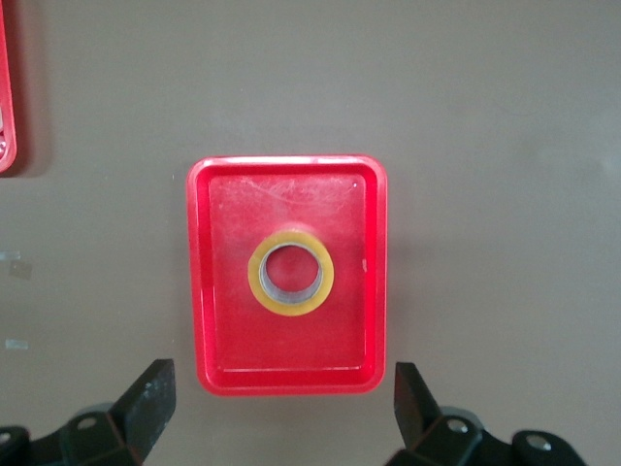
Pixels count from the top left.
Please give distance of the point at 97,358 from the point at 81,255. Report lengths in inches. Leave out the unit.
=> 6
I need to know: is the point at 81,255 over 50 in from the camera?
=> no
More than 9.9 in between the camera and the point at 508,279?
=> yes
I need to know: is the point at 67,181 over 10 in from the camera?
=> yes
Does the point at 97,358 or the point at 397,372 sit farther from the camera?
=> point at 97,358
